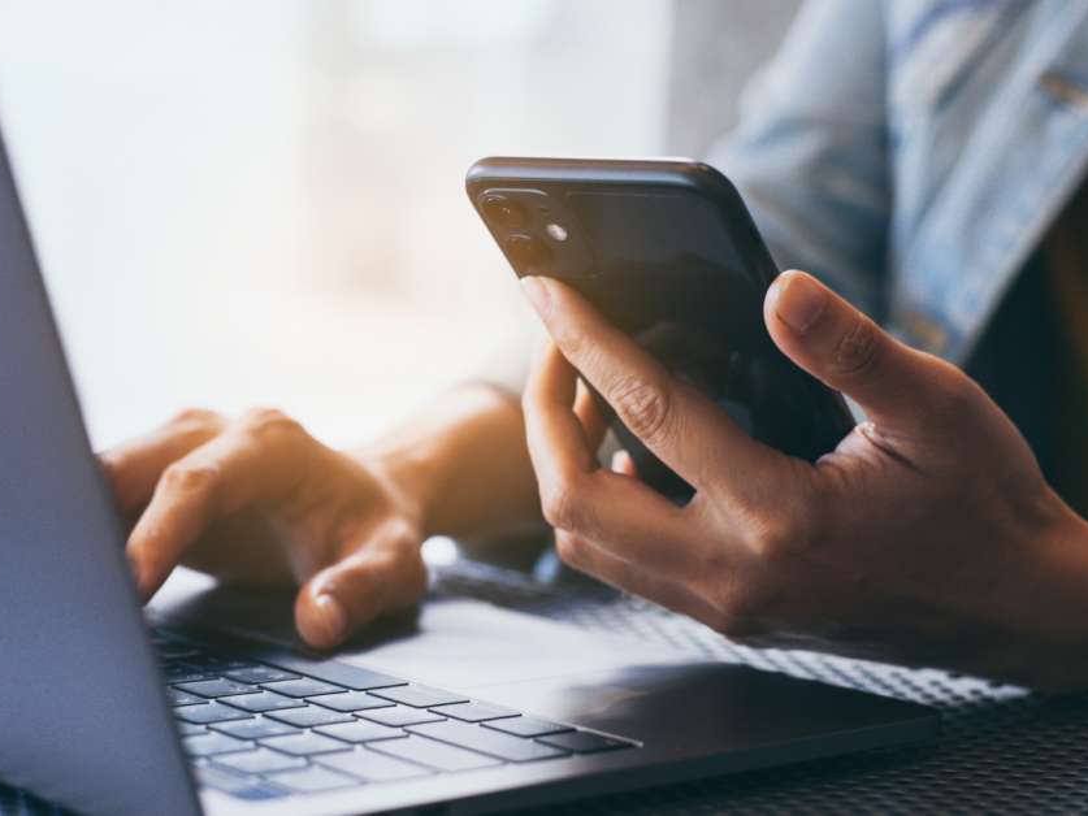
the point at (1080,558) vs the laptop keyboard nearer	the laptop keyboard
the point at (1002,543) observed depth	656 mm
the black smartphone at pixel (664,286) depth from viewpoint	624 mm
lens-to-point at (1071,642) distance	672 mm
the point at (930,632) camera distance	663 mm
